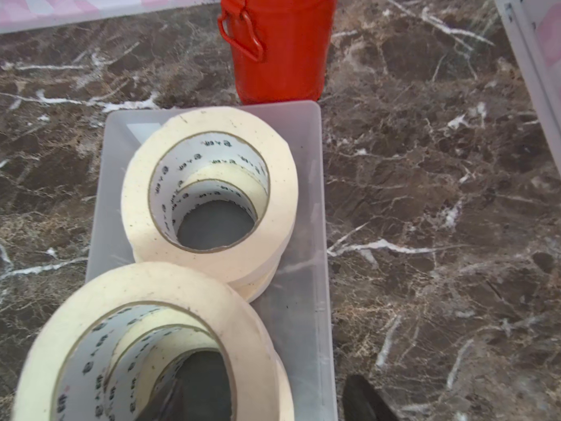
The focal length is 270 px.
To center the cup on the gripper's axis, what sideways and vertical motion is required in cm?
Right by 1.2cm / up by 11.8cm.
How far ahead of the fingertips, along the approach axis, is the cup in cm?
Approximately 18.2cm.
